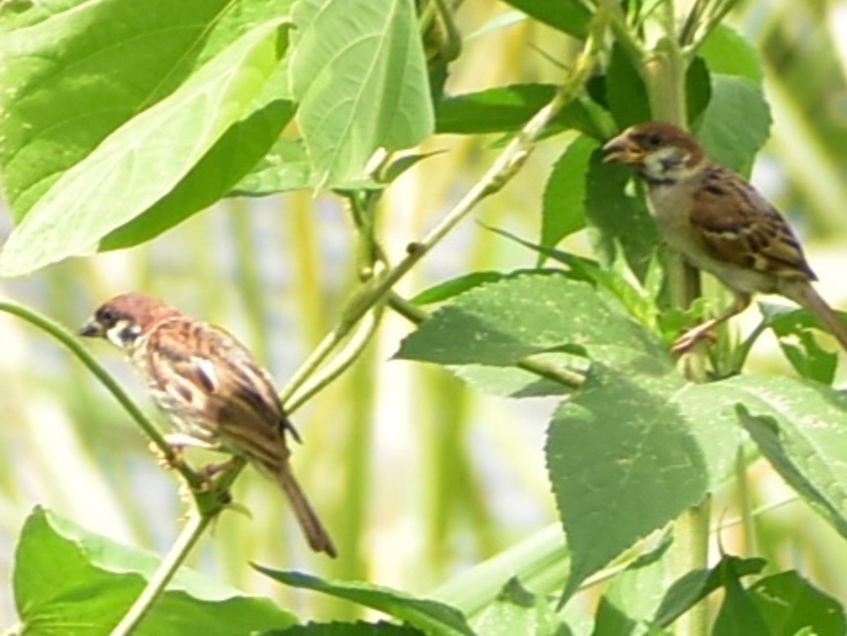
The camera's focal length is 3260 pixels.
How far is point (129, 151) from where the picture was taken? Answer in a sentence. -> Point (129, 151) sits about 985 mm away.
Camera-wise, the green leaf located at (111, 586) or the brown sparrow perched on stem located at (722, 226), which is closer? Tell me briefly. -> The green leaf, by the look of it.
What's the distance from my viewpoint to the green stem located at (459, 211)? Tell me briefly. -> Roughly 1086 mm from the viewpoint.
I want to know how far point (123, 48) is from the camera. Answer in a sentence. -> Point (123, 48) sits about 1055 mm away.
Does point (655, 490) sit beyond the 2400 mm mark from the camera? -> no
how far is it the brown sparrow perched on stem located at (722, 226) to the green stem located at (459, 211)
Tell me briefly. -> About 379 mm, straight-line.
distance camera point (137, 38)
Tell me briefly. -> Roughly 1051 mm from the viewpoint.
